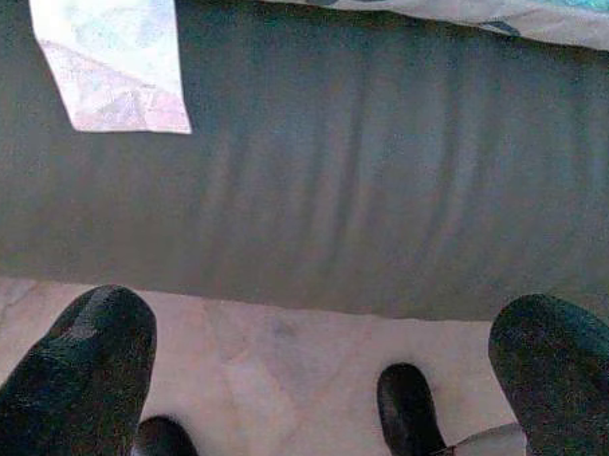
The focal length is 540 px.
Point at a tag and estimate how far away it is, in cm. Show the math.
Pixel: (113, 43)
Edge pixels: (44, 55), (177, 39)
Size in the image = sqrt((177 - 44)**2 + (55 - 39)**2) = 134 px
Real size ~ 4.3 cm
Depth = focal length * real size / size in the image = 540 * 4.3 / 134 = 17.3 cm
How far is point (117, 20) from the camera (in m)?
0.167
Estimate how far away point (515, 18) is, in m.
0.206
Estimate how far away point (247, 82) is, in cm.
22.0
